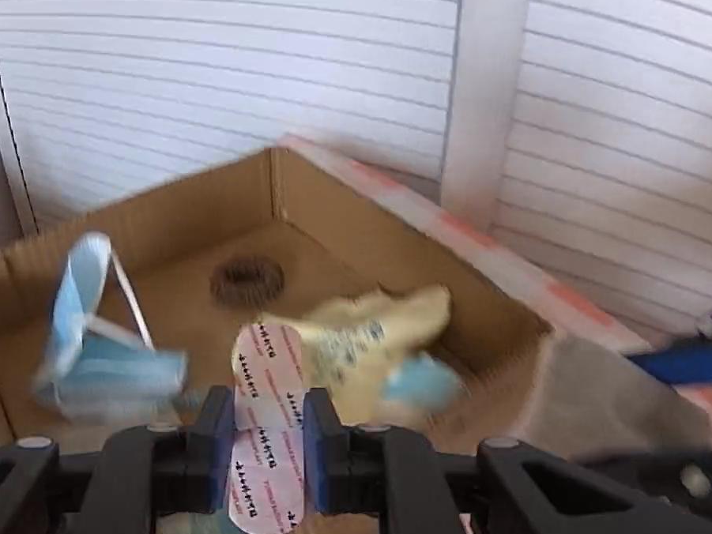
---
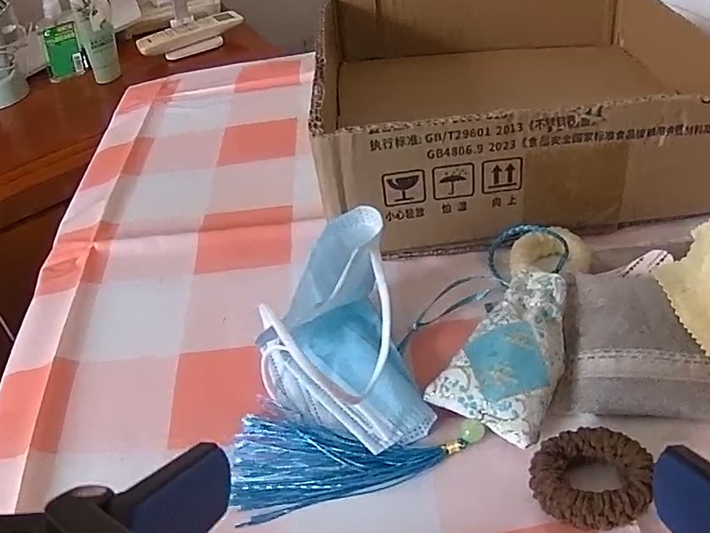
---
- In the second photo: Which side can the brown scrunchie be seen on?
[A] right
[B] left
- [A] right
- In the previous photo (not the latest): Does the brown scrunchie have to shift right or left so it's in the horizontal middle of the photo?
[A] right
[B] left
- [A] right
